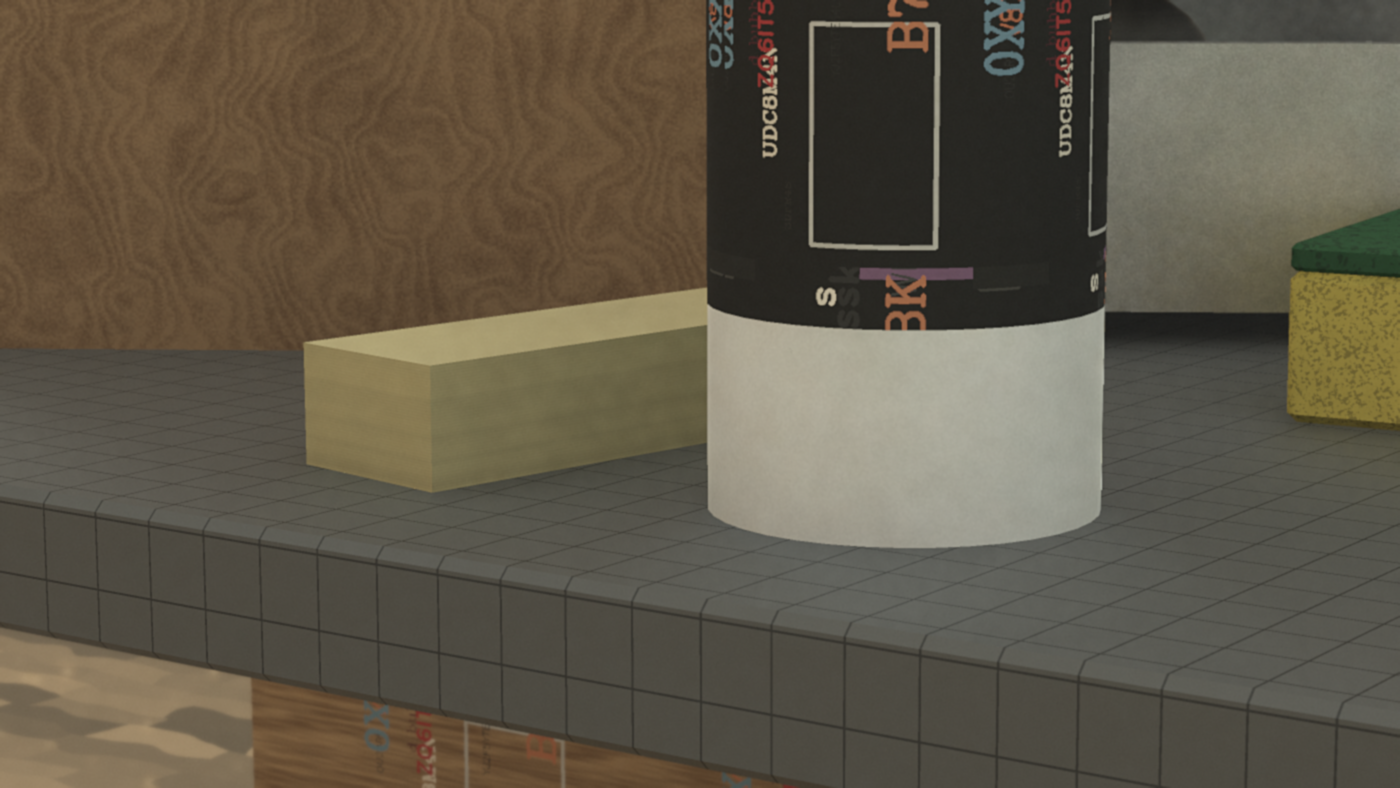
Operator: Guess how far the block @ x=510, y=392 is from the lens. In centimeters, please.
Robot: 64.1 centimeters.
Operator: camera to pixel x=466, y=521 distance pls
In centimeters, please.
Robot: 60.3 centimeters.
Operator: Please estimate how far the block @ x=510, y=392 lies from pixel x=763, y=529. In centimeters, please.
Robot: 7.5 centimeters.
